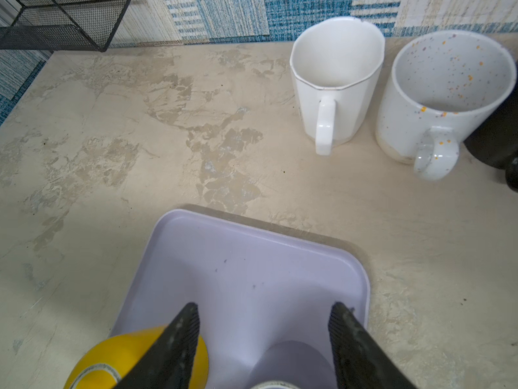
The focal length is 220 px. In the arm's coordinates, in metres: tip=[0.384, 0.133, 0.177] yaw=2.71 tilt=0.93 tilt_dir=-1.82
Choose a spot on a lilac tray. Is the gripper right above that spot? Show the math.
Lilac tray: at (264, 281)
Spot straight below the gripper: (296, 309)
Offset right in the image ≈ -0.033 m
Offset up in the image ≈ 0.027 m
Image right, in the arm's axes = (cos(yaw), sin(yaw)) = (cos(2.71), sin(2.71)) = (-0.908, 0.418)
Image up, in the arm's axes = (-sin(yaw), cos(yaw)) = (-0.418, -0.908)
Move = offset right × image right + offset up × image up = -0.033 × (-0.908, 0.418) + 0.027 × (-0.418, -0.908) = (0.019, -0.038) m
Target = tip + move = (0.384, 0.133) + (0.019, -0.038) = (0.403, 0.095) m
Distance to move = √(0.019² + (-0.038)²) = 0.042 m
Lined up (within 0.02 m)? 0.042 ≥ 0.02, so no
